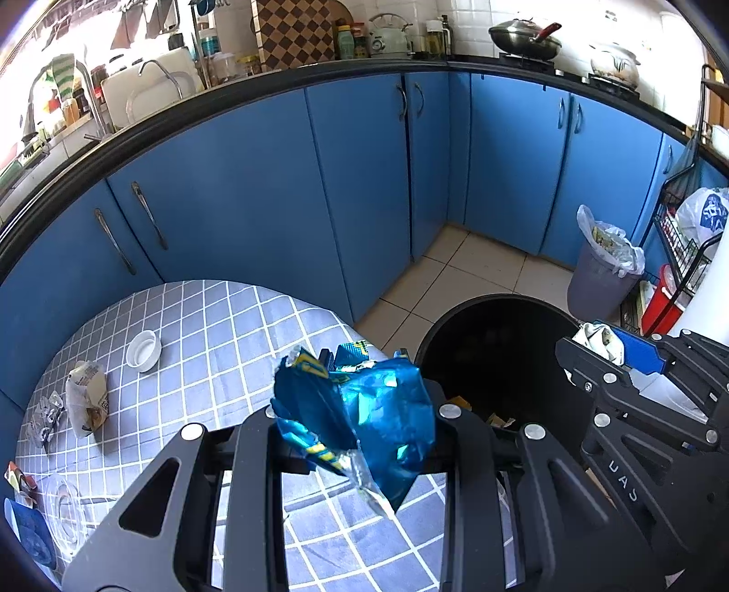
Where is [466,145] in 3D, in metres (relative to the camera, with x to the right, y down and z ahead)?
(0.405, -0.589, 0.949)

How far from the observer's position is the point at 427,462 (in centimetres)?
6.6

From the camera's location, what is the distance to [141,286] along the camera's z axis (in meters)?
0.323

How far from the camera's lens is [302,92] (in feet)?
1.349

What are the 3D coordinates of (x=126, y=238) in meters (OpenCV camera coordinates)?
(-0.327, -0.076, 0.280)

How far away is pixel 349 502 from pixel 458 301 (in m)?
0.937

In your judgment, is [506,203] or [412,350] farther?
[506,203]

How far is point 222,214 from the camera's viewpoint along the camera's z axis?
40.2 centimetres

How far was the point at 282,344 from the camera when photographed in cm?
19.4

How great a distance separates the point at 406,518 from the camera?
0.109 m

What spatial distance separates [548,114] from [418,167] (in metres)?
0.524

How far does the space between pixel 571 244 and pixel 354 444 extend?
122.8 centimetres

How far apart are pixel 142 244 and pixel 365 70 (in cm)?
58.1

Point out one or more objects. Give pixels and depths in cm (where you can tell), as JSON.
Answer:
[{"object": "checked tablecloth", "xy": [219, 346], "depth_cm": 19.7}, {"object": "crumpled paper bag", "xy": [87, 403]}, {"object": "black bin", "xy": [497, 337], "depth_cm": 32.8}, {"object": "white lid", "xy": [144, 349], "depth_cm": 19.2}, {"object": "clear cup", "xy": [64, 506]}, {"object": "crumpled blue foil wrapper", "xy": [365, 410], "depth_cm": 6.4}]

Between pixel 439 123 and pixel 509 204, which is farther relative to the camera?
pixel 509 204

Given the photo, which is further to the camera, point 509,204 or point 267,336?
point 509,204

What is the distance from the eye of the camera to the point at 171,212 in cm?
32.6

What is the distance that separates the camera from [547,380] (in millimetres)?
316
